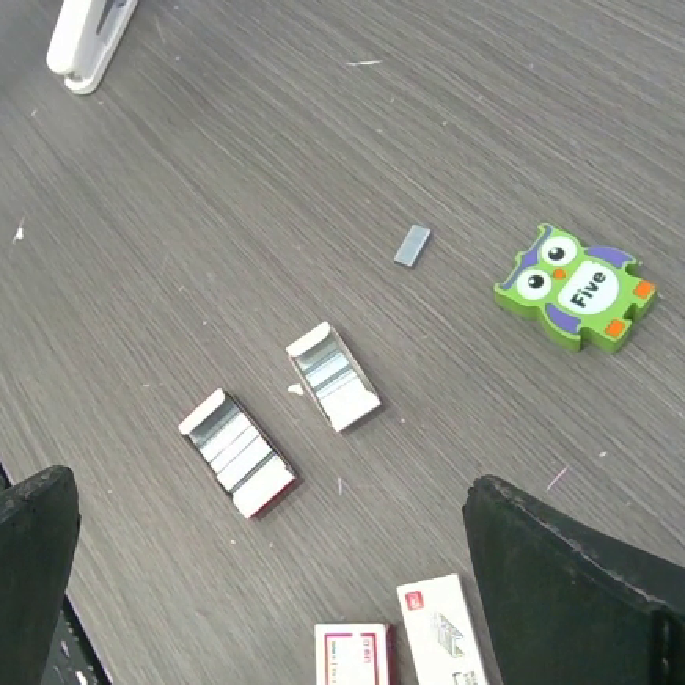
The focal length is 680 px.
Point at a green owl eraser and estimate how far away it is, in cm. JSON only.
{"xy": [575, 286], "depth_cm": 35.5}
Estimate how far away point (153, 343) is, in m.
0.455
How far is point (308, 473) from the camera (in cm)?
39.1
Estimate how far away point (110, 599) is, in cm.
40.9
